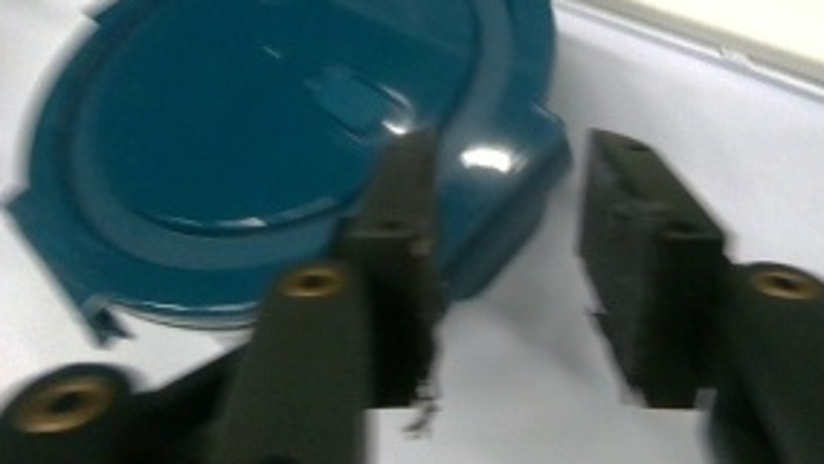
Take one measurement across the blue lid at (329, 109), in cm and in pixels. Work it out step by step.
Physical size ≈ 13.5 cm
Edge pixels: (34, 147), (546, 82)
Apparent size = √((546 − 34)² + (147 − 82)²) = 516 px
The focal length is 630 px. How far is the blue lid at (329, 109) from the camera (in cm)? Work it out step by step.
Distance = focal length × physical size ÷ apparent size = 630 × 13.5 ÷ 516 = 16.5 cm
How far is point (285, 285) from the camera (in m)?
0.071
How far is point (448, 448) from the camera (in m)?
0.168
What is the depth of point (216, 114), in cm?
16.4
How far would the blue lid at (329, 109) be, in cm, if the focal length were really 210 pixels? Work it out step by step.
Distance = focal length × physical size ÷ apparent size = 210 × 13.5 ÷ 516 = 5.5 cm
